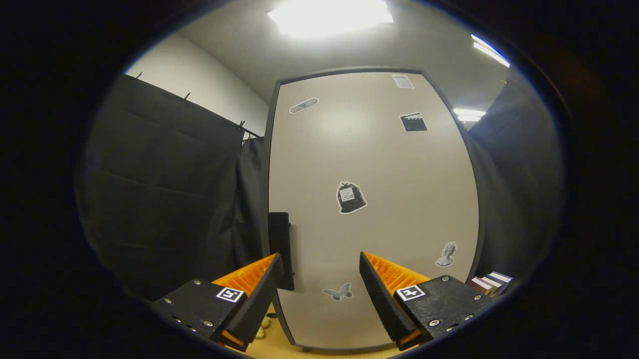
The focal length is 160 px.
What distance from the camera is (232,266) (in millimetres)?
879

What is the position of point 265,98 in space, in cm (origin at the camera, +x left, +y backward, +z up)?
(92.2, -229.2, 164.1)

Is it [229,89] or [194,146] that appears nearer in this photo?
[194,146]

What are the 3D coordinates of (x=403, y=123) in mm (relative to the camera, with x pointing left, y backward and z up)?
(-151, -239, 119)

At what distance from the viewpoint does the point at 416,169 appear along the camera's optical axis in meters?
0.218

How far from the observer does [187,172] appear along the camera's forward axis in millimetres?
788

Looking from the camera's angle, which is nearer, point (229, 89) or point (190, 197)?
point (190, 197)

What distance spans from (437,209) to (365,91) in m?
0.292

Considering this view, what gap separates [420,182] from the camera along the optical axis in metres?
0.212

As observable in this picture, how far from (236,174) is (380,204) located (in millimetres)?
1286

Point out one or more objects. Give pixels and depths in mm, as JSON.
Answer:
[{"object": "cabinet door", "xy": [374, 210], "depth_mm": 223}]

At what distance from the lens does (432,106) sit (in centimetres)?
23.1

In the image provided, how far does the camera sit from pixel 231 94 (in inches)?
60.83

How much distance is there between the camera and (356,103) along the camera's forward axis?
0.898 feet

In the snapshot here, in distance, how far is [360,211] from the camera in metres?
0.229

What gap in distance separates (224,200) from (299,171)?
103.7cm

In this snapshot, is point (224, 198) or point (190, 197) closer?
point (190, 197)

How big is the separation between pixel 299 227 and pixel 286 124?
226 mm
